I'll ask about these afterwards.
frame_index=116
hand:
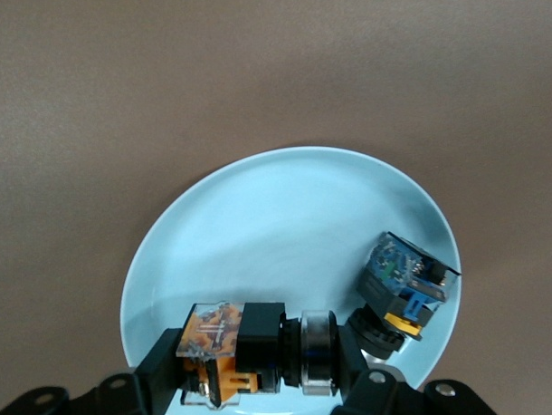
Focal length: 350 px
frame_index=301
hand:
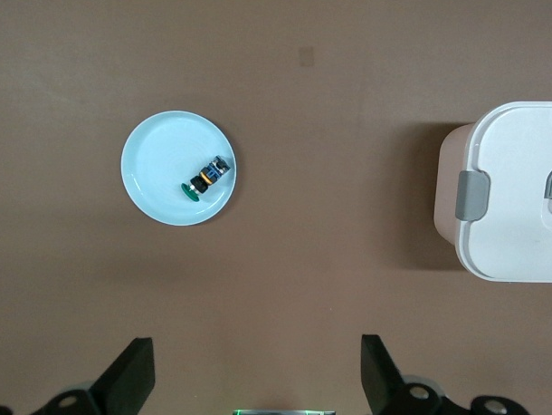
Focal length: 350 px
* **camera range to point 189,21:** 0.549 m
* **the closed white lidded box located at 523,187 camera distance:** 0.440 m
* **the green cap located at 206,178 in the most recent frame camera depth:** 0.555 m
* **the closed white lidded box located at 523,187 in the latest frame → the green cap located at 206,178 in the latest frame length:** 0.441 m
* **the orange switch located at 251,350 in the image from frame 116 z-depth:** 0.142 m
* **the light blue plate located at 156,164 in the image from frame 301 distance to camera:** 0.587 m
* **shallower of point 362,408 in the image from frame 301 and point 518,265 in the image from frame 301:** Point 518,265 in the image from frame 301
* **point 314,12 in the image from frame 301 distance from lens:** 0.548 m
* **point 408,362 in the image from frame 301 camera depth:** 0.658 m
